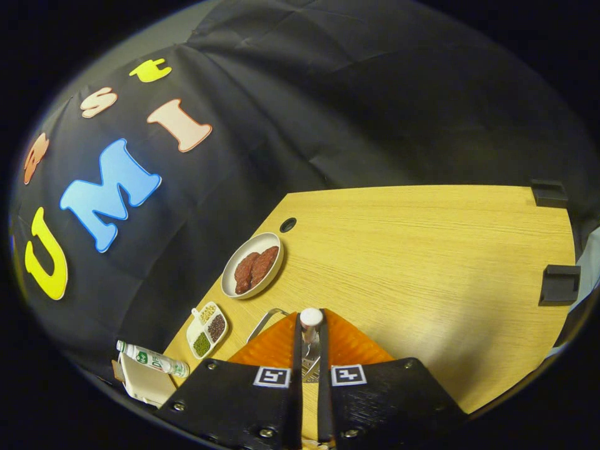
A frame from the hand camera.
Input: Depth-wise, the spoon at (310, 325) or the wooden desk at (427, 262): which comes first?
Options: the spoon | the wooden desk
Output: the spoon
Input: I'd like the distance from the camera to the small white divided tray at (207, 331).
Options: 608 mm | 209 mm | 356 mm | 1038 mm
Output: 356 mm
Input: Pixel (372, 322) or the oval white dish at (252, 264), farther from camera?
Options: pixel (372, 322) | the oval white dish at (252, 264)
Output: the oval white dish at (252, 264)
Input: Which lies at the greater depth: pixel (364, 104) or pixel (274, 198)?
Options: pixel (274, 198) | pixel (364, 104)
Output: pixel (274, 198)
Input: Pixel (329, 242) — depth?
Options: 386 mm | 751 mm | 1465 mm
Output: 386 mm
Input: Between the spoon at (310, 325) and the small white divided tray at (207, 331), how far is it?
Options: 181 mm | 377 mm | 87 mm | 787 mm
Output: 377 mm
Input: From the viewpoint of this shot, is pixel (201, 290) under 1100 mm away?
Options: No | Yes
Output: Yes
